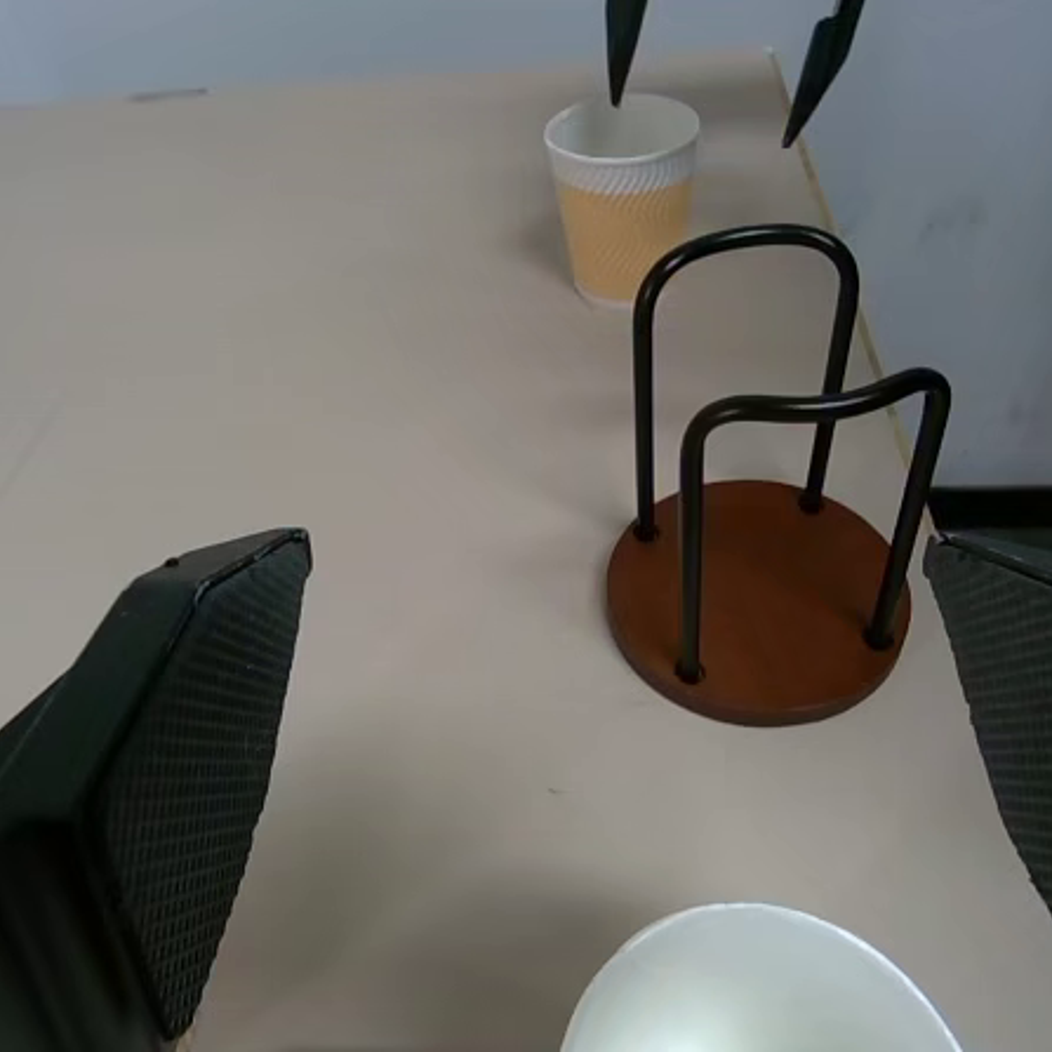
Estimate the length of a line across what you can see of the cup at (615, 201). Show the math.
Physical size ≈ 5.9 cm
Edge pixels: (562, 213), (689, 187)
Apparent size = sqrt((689 - 562)^2 + (213 - 187)^2) = 130 px
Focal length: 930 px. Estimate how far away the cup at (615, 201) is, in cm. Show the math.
Distance from the camera = focal length * physical size / apparent size = 930 * 5.9 / 130 = 42.2 cm
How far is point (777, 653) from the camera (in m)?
0.294
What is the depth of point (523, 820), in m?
0.271
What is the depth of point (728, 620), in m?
0.305
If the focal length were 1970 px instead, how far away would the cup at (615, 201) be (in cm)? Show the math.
Distance from the camera = focal length * physical size / apparent size = 1970 * 5.9 / 130 = 89.4 cm
